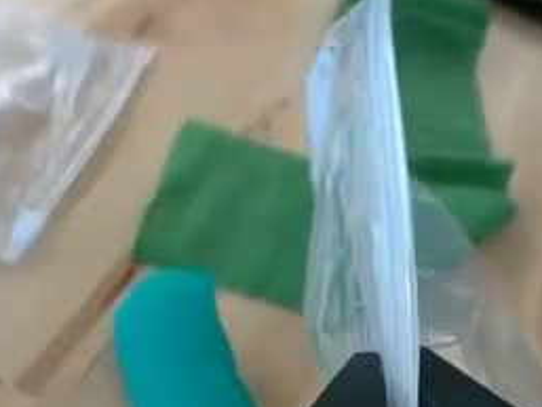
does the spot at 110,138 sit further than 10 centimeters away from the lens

yes

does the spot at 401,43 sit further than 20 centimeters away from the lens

yes

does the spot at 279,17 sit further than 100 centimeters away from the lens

no

